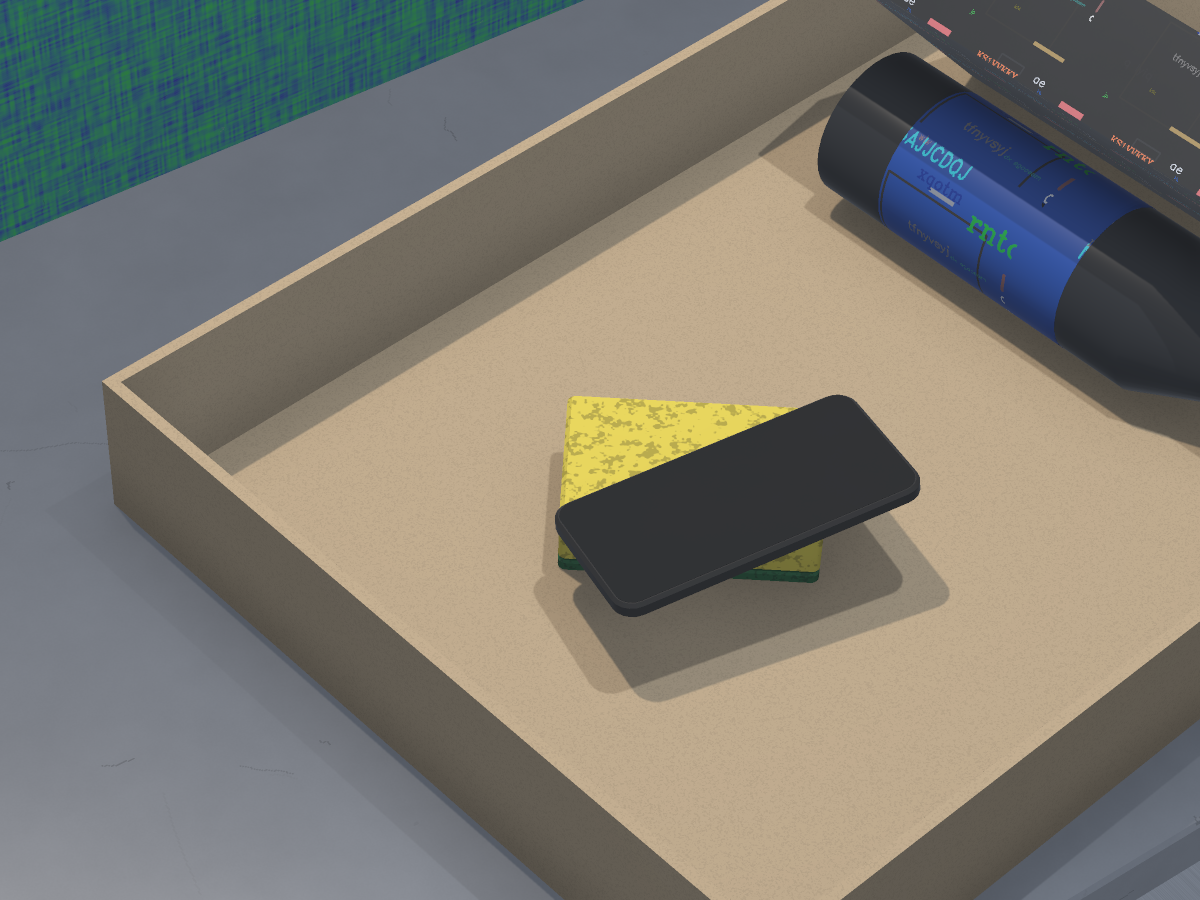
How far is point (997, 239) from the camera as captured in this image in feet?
5.00

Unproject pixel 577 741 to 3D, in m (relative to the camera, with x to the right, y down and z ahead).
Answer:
(-0.009, 0.120, 1.375)

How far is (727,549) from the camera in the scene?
1.39 m

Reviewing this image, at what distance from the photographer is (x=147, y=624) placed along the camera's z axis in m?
1.42

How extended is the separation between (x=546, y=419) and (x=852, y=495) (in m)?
0.17

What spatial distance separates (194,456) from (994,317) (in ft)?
1.32

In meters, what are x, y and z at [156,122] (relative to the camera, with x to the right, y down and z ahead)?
(-0.232, -0.171, 1.743)

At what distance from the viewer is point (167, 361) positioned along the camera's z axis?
142.8 cm

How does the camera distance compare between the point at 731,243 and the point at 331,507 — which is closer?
the point at 331,507

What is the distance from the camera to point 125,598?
1.43 metres

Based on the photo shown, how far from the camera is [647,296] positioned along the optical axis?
1.57 metres

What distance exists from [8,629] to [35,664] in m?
0.02

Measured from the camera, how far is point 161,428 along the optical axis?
4.574ft

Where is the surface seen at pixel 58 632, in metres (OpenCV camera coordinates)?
(-0.229, 0.077, 1.412)

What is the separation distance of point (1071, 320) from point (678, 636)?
243 millimetres

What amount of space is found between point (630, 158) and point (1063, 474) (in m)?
0.27

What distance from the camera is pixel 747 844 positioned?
52.74 inches

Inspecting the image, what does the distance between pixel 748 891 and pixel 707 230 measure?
0.40 metres

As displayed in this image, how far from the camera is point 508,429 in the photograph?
150.3 cm

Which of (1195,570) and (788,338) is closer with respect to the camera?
(1195,570)

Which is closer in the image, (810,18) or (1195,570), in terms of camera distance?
(1195,570)
